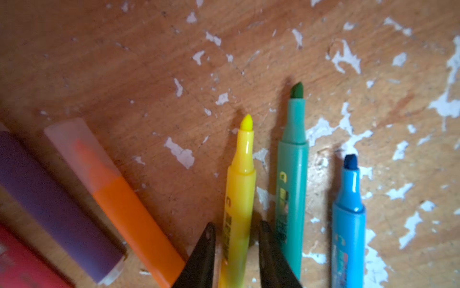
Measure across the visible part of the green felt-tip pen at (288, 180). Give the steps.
Actual size: about 1.4 cm
Opposite edges: (276, 180), (306, 182)
Size in pixels = sqrt((306 - 276)^2 + (182 - 180)^2) = 30 px
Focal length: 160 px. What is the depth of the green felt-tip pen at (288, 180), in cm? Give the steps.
Depth = focal length * actual size / size in pixels = 160 * 1.4 / 30 = 7.5 cm
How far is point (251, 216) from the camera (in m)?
0.087
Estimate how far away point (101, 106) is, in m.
0.086
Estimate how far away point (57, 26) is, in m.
0.080
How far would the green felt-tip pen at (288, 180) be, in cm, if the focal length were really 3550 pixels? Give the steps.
Depth = focal length * actual size / size in pixels = 3550 * 1.4 / 30 = 165.7 cm
